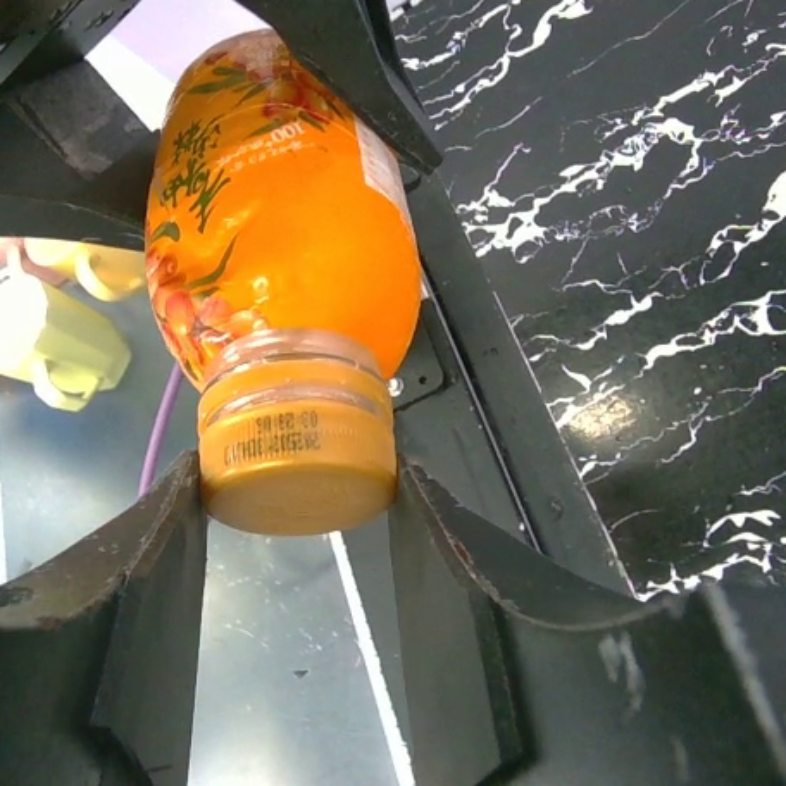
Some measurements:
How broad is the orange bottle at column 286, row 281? 5.9 centimeters.
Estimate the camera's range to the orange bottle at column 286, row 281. 13.5 centimeters.
